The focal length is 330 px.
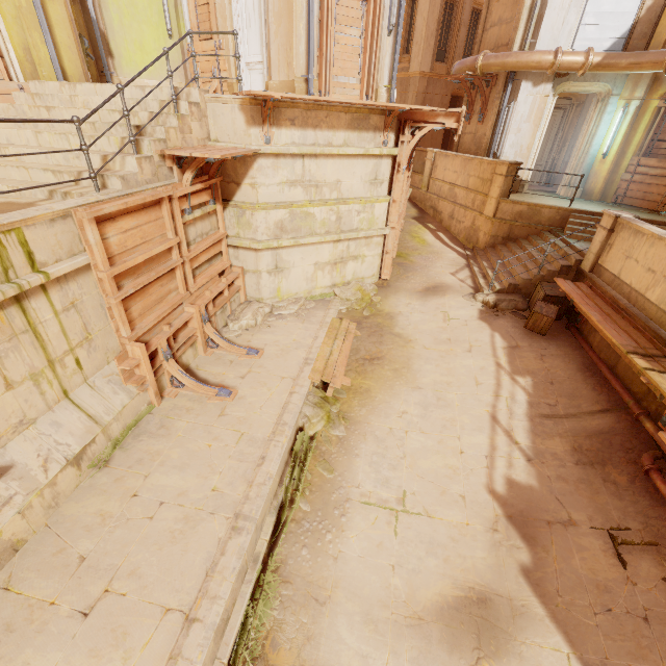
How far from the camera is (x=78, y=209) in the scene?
455 centimetres

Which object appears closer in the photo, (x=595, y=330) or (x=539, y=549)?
(x=539, y=549)

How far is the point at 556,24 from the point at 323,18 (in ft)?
25.6

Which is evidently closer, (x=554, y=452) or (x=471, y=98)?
(x=554, y=452)

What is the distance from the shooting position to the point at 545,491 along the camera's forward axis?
19.3 feet

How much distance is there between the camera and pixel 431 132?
2080 centimetres

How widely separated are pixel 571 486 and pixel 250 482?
560 centimetres

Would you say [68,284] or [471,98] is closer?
[68,284]

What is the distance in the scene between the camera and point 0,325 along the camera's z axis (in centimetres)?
396

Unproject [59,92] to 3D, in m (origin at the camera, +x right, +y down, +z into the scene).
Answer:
(-6.20, -5.47, 7.56)

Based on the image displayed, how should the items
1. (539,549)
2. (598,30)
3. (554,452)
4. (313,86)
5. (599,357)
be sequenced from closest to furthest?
1. (539,549)
2. (554,452)
3. (599,357)
4. (313,86)
5. (598,30)

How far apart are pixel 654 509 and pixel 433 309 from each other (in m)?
6.30

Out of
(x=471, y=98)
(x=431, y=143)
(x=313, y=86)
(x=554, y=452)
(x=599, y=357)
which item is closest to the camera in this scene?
(x=554, y=452)

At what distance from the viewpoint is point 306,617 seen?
4605 mm

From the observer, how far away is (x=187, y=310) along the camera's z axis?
7098 mm

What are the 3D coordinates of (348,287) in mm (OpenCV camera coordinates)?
(475, -1424, 10477)

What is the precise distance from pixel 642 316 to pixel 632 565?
15.0ft

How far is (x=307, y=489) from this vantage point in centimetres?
584

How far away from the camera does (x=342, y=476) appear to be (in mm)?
6164

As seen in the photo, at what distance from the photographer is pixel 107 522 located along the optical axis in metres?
4.48

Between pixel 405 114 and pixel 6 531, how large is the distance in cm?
1126

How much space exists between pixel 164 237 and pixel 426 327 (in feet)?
22.6

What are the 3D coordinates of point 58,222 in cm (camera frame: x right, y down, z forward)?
(-368, -149, 447)
